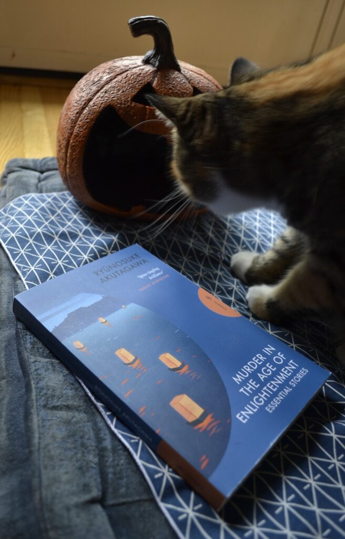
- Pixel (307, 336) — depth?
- 0.470 m
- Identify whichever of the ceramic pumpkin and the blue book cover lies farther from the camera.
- the ceramic pumpkin
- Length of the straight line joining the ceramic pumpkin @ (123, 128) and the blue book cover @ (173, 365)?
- 0.203 m
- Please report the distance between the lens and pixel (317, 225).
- 0.421 m
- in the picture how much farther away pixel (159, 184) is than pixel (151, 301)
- 0.077 m
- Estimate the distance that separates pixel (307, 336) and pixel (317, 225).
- 0.095 m
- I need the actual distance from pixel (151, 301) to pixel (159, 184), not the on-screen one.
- 0.122 m
